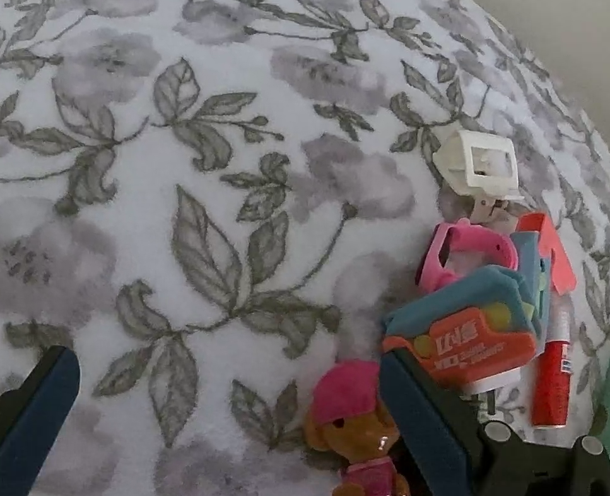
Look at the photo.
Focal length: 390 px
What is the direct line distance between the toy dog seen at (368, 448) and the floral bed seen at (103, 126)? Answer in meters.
~0.190 m
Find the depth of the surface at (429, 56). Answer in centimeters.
~27.2 cm
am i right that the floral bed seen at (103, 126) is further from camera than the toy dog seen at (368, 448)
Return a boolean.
true
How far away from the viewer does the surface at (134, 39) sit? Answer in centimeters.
~19.6 cm
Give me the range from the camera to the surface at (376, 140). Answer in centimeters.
~22.0 cm
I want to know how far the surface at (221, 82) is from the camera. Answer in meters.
~0.201 m
